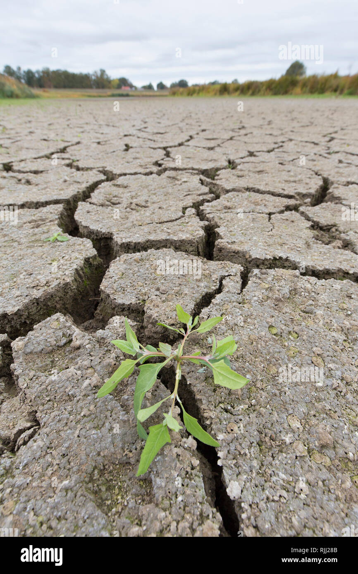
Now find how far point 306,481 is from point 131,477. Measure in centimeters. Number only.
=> 12.7
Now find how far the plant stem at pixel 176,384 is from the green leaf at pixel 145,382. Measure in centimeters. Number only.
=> 2.5
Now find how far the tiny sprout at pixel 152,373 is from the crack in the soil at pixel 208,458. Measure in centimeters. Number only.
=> 7.9
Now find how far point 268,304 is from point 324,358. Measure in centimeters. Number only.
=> 9.1
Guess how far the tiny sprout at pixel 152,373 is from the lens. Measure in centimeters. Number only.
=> 28.3
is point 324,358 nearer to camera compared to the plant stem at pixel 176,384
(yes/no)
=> No.
